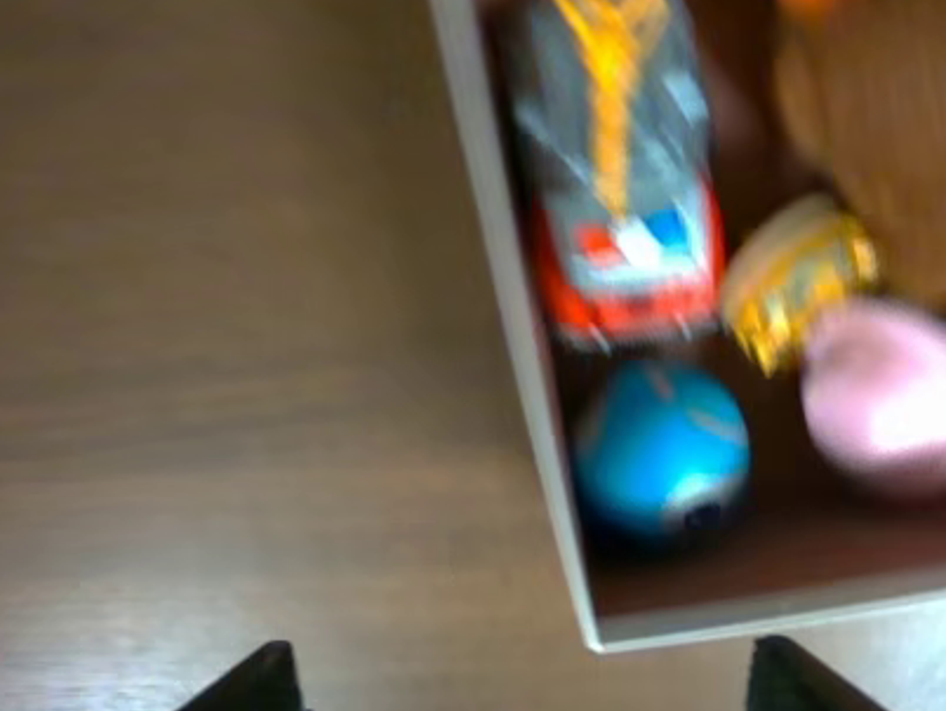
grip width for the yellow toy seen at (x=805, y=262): 3.2 cm
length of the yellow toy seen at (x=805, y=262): 5.0 cm
